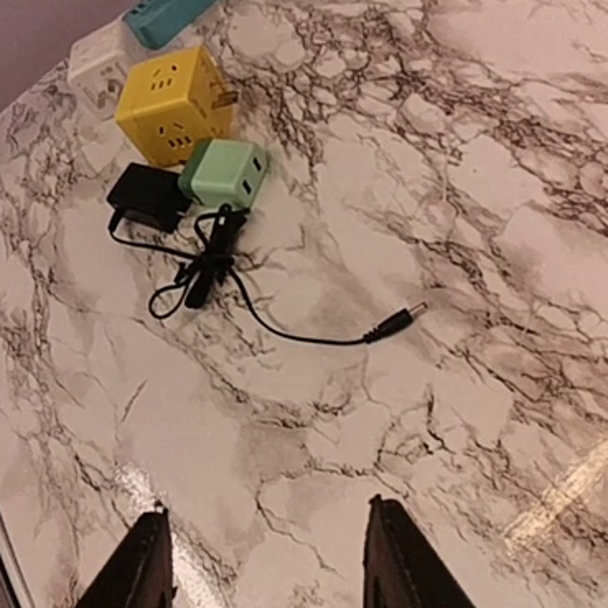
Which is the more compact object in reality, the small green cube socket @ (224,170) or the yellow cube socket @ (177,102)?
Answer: the small green cube socket
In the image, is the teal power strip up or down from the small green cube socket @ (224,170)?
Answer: up
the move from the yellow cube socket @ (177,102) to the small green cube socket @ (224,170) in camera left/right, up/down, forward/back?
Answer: right by 3.1 cm, down by 4.5 cm, back by 0.5 cm
